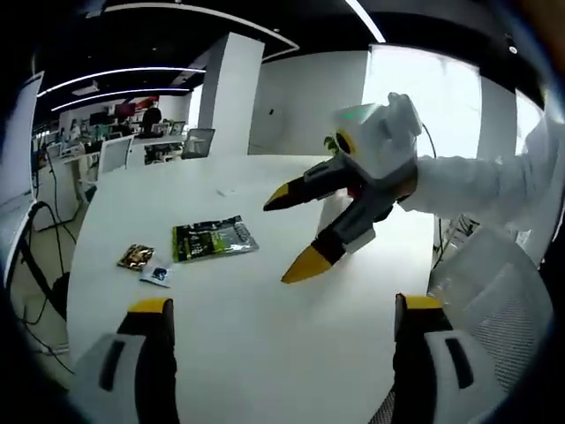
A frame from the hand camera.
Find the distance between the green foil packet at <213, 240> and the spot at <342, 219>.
25.7 cm

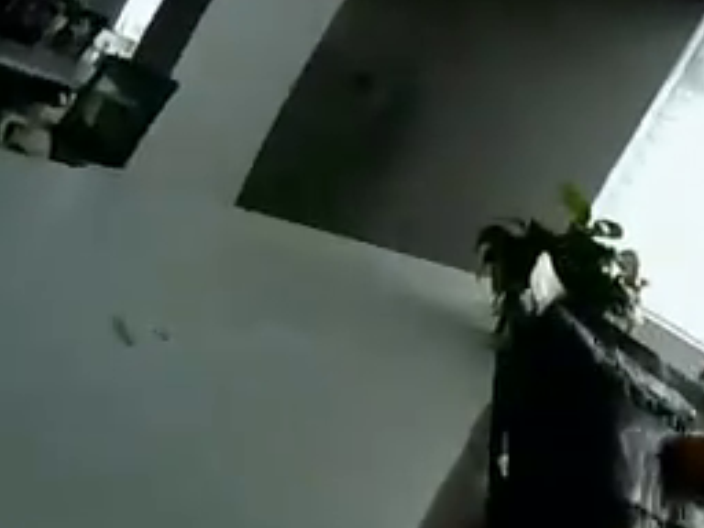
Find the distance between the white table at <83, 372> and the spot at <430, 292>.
99.4 cm

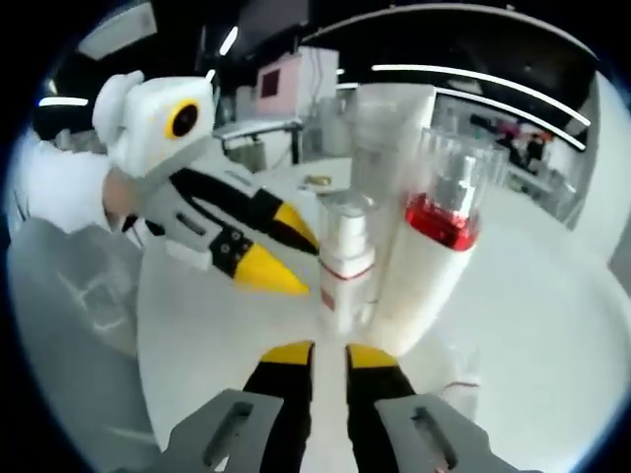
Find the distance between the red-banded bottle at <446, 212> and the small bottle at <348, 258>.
5.7 cm

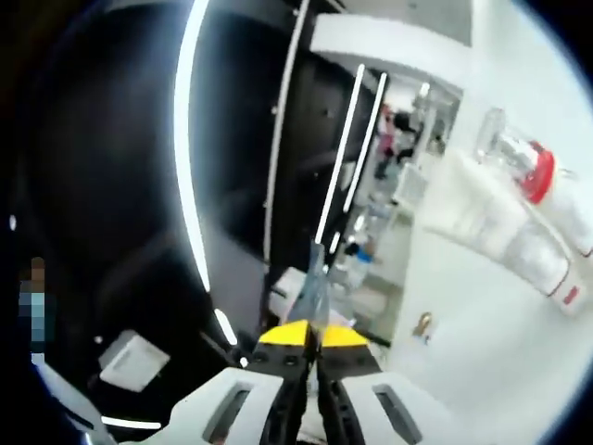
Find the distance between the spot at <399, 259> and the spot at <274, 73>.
317.9 cm

